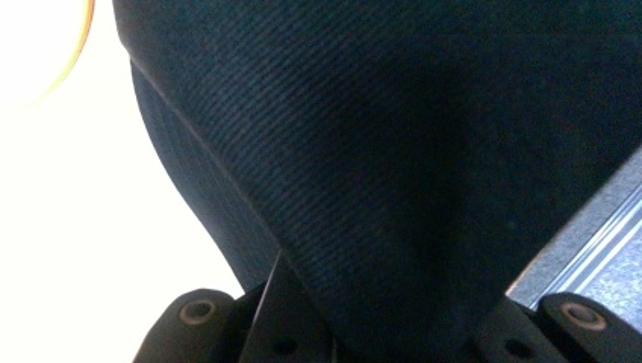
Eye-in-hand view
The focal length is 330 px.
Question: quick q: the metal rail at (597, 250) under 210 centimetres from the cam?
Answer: yes

